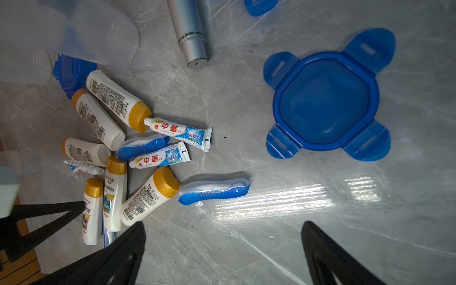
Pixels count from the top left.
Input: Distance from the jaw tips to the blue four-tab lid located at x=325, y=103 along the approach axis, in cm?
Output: About 8.7 cm, forward only.
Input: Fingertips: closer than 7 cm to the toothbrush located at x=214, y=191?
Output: no
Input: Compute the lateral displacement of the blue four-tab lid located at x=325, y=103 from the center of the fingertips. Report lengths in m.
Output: Approximately 0.096 m to the right.
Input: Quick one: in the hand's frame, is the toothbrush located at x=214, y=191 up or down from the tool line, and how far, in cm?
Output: Go 5.7 cm down.
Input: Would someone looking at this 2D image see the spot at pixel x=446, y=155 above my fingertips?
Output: Yes.
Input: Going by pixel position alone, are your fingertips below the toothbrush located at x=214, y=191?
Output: Yes.
